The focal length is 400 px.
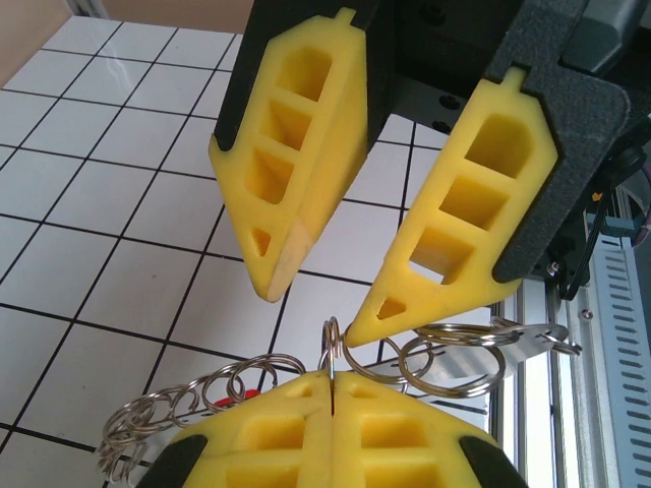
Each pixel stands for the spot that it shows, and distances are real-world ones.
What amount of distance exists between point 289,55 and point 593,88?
2.34 inches

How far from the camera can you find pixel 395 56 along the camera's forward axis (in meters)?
0.11

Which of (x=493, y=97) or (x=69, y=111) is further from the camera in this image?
(x=69, y=111)

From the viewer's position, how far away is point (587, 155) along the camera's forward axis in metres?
0.07

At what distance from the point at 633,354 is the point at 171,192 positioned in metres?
0.50

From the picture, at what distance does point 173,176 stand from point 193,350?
0.730 feet

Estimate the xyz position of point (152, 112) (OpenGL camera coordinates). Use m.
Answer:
(-0.236, 0.184, -0.549)

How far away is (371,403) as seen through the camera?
7.5 centimetres

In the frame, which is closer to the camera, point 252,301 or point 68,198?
point 252,301

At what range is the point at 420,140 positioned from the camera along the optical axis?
0.51 metres

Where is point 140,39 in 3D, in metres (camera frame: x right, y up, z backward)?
(-0.294, 0.333, -0.640)

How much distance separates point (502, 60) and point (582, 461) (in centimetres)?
36.5

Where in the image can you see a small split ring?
[332,338]

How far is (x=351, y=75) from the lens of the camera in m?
0.09

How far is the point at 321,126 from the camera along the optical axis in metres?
0.09

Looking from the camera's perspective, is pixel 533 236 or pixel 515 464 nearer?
pixel 533 236

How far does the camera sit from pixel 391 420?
7.2 centimetres

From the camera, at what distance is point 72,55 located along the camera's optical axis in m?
0.62
